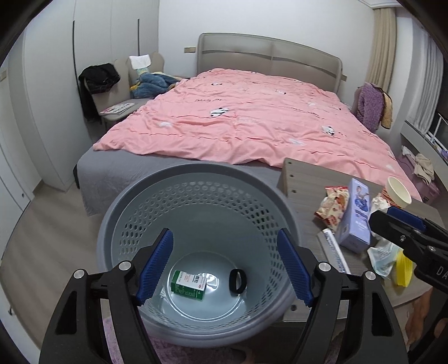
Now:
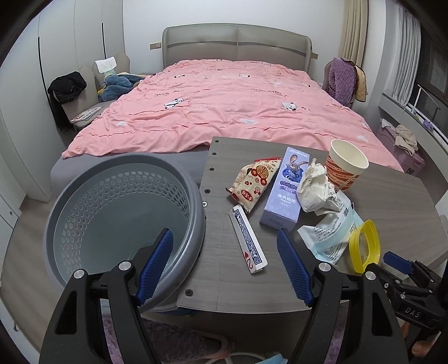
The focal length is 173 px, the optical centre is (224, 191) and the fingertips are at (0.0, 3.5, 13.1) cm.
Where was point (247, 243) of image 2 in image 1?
[337, 261]
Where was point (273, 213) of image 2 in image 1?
[355, 237]
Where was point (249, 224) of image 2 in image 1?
[337, 246]
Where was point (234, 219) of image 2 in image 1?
[324, 240]
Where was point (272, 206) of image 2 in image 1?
[353, 230]
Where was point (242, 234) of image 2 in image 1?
[332, 254]
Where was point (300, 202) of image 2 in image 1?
[369, 228]
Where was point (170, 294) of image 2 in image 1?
[282, 309]
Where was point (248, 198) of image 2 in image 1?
[334, 222]
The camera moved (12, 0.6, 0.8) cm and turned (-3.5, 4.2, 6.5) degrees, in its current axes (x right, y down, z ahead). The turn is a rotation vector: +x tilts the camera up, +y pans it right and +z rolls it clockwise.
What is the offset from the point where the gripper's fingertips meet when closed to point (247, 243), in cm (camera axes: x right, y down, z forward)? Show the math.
Same point in image 1: (337, 261)
Lens distortion: too large to triangulate
Depth ≈ 19.0 cm
Right of the camera ≈ 2.5 cm
Down from the camera ≈ 6.0 cm
From the fingertips = (right, down, depth) − fingertips = (2.5, 6.0, 19.0) − (0.0, 3.5, 13.1) = (2.5, 2.5, 5.9) cm
Between the fingers? no
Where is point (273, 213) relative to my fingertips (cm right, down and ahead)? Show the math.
Same point in image 1: (355, 237)
Lens distortion: too large to triangulate
Depth ≈ 19.6 cm
Right of the camera ≈ 5.7 cm
Down from the camera ≈ 2.6 cm
From the fingertips = (right, down, depth) − fingertips = (5.7, 2.6, 19.6) − (0.0, 3.5, 13.1) = (5.7, -0.9, 6.5) cm
Between the fingers? no
